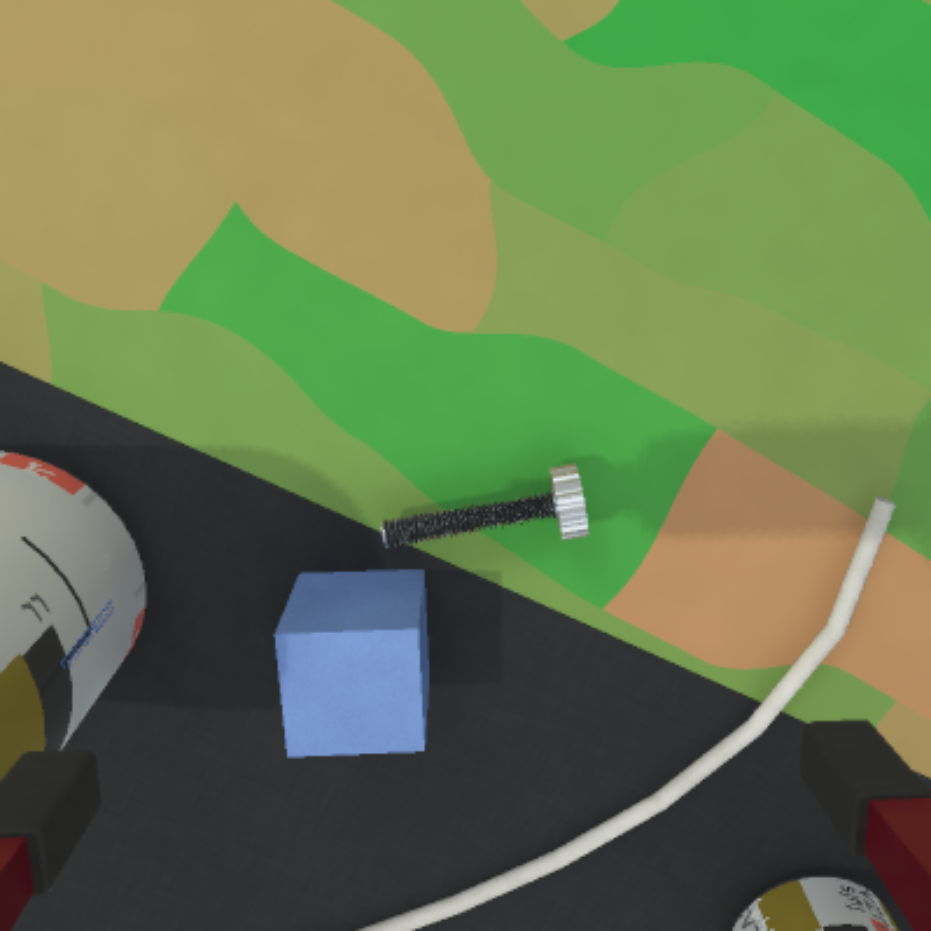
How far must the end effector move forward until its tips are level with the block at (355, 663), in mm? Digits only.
86
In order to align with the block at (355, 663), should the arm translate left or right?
left
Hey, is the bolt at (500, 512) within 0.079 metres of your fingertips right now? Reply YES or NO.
NO
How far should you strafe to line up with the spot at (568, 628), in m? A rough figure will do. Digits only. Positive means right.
0.03
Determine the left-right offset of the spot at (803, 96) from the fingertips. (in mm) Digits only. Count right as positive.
86
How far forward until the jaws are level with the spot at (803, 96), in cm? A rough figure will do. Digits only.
11
